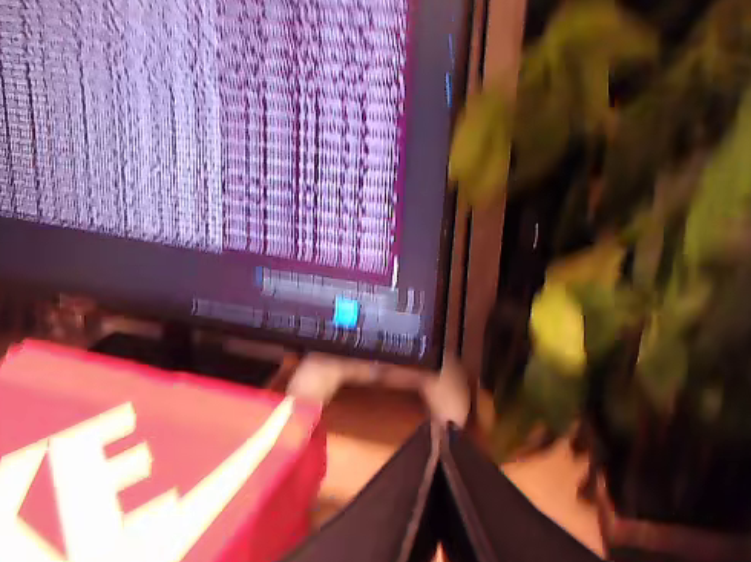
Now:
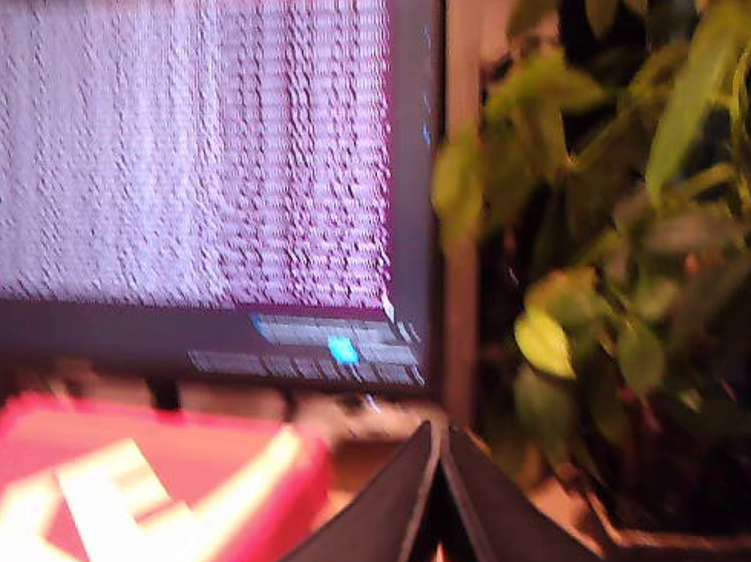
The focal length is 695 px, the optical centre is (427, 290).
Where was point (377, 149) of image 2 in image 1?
[394, 99]
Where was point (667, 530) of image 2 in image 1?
[673, 522]
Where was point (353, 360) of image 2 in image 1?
[355, 325]
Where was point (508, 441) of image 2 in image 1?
[516, 410]
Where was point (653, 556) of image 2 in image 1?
[656, 546]
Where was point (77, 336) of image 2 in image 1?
[75, 269]
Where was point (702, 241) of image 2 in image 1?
[750, 240]
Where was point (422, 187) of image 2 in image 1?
[441, 146]
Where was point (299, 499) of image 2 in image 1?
[288, 482]
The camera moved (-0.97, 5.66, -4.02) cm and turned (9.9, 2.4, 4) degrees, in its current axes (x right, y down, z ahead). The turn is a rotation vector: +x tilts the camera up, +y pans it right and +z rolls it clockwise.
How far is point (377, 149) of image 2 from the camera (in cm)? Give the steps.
In image 1: (394, 99)
Lens distortion: small
With the camera's turn undone = (394, 99) rotated by (-9.9, -2.4, -4) degrees = (357, 227)
Disparity in y = 227 - 149 = 78 px
Pixels from centre = 227 - 290 = -63 px
Depth = (focal length * move down - pixels from centre * move ahead) / disparity = (695 * 5.66 - (-63) * (-4.02)) / 78 = (3933.7 - 253.26) / 78 = 3680.44 / 78 = 47.2 cm
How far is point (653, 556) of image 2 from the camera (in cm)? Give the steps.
In image 1: (656, 546)
Lens distortion: small
With the camera's turn undone = (656, 546) rotated by (-9.9, -2.4, -4) degrees = (664, 671)
Disparity in y = 671 - 556 = 115 px
Pixels from centre = 671 - 290 = 381 px
Depth = (focal length * move down - pixels from centre * move ahead) / disparity = (695 * 5.66 - 381 * (-4.02)) / 115 = (3933.7 - (-1531.62)) / 115 = 5465.32 / 115 = 47.5 cm
